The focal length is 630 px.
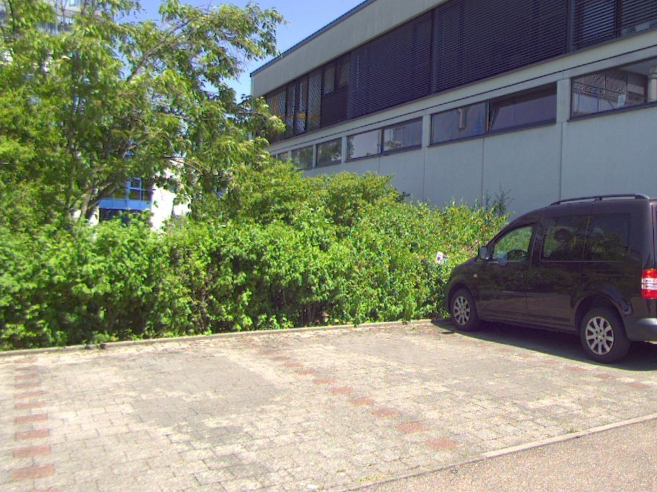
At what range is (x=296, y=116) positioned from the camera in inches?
1141

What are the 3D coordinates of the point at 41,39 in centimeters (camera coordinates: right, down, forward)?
(-366, -257, 872)

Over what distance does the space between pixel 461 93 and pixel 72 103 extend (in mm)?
10278

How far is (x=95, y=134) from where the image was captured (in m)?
10.9

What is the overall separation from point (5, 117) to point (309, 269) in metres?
4.38

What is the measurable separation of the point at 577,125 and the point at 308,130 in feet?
50.1

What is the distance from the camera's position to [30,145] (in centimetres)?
923

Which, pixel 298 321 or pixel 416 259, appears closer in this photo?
pixel 298 321

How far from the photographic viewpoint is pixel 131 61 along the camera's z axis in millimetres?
9621

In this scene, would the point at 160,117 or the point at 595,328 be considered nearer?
the point at 595,328

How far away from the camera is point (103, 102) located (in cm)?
888

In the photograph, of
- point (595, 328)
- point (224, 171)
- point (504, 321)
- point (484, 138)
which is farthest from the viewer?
point (484, 138)

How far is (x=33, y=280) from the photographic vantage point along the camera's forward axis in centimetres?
779

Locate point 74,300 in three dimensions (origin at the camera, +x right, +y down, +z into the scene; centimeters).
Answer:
(-299, 62, 815)

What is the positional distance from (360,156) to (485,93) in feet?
23.0

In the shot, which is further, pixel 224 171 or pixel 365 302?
pixel 224 171

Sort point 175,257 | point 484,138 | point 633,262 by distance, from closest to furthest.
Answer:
point 633,262 → point 175,257 → point 484,138

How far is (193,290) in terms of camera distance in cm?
887

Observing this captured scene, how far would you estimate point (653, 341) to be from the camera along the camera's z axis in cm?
754

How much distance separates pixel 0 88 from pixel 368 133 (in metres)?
16.8

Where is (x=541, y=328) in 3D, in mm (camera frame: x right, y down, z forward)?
(3063, 1153, 8695)

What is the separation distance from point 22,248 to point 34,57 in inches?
122

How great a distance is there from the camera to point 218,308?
8.87 metres
